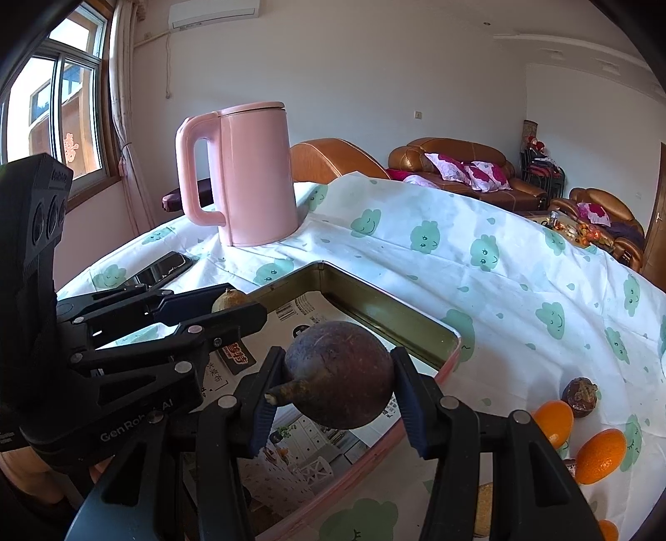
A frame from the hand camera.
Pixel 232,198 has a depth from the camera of 0.33 metres.
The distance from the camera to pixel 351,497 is 0.11 metres.
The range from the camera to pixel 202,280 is 0.28 metres.
